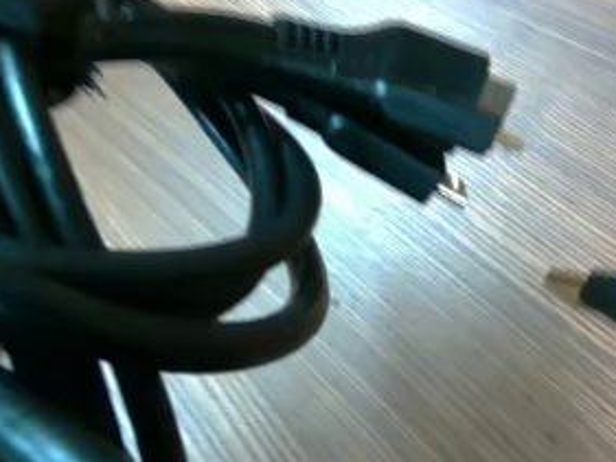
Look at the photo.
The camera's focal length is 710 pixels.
**Question:** Work out how far the spot at pixel 275,12 is from the camera's viewpoint.
[A] 10.8 in
[B] 17.2 in
**Answer:** [B] 17.2 in

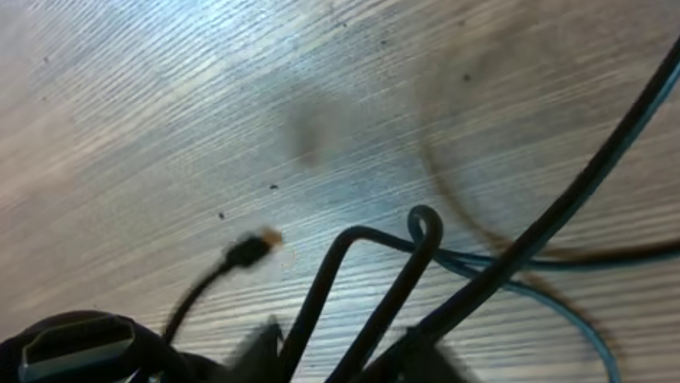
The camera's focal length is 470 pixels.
**Question:** Work out how far the spot at pixel 380,71 is from the camera's viewpoint.
[A] 35.9 in
[B] 17.1 in
[C] 3.9 in
[D] 8.1 in
**Answer:** [D] 8.1 in

